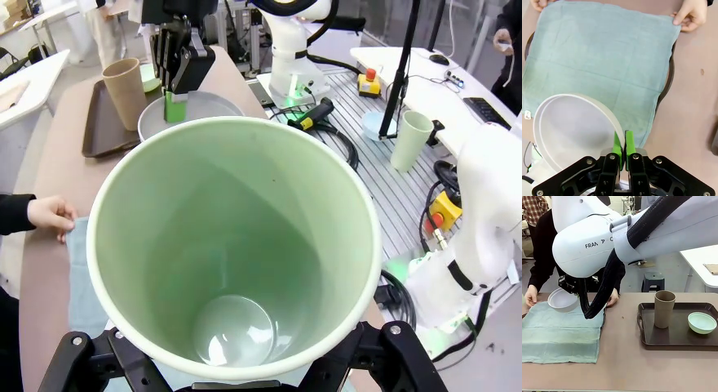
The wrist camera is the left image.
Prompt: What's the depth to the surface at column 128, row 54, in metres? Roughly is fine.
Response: about 2.97 metres

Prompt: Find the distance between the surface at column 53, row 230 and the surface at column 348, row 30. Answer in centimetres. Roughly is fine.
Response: about 251 centimetres

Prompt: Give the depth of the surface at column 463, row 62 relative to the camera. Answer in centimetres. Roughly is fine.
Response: about 217 centimetres

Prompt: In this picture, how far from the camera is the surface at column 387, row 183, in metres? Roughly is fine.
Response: about 0.75 metres

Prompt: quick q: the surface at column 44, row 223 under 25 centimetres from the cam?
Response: no

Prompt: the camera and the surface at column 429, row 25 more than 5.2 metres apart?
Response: no

